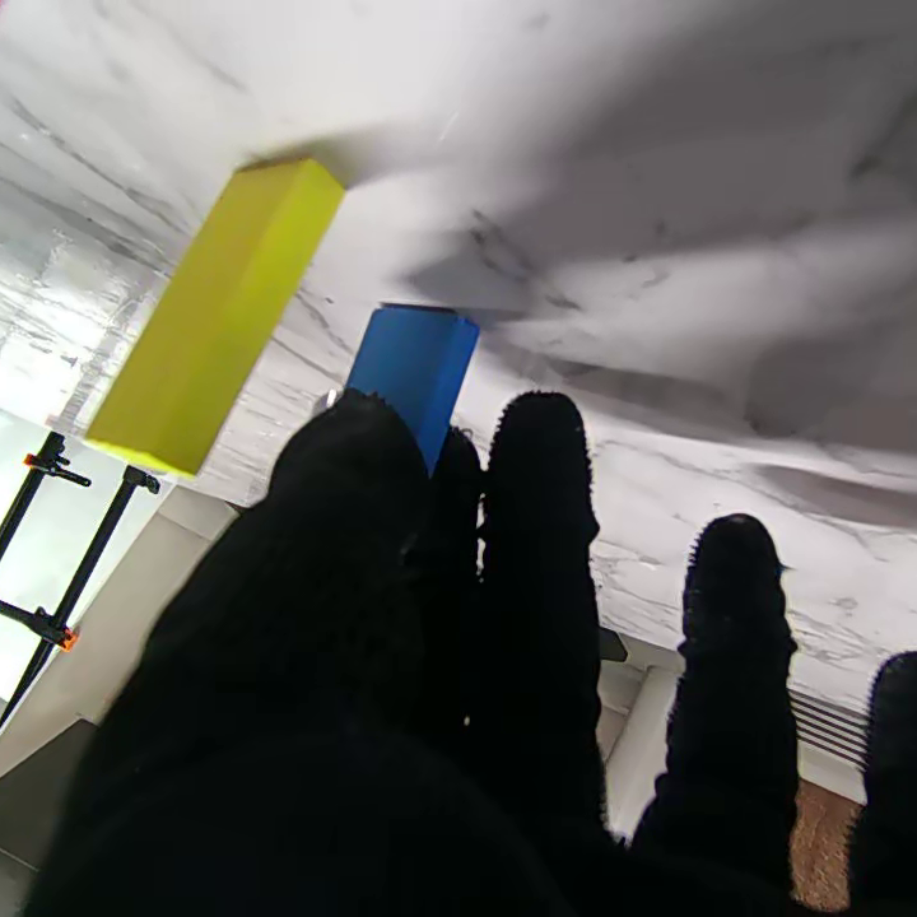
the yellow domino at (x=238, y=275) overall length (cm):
4
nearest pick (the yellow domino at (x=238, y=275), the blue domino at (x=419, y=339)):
yellow domino
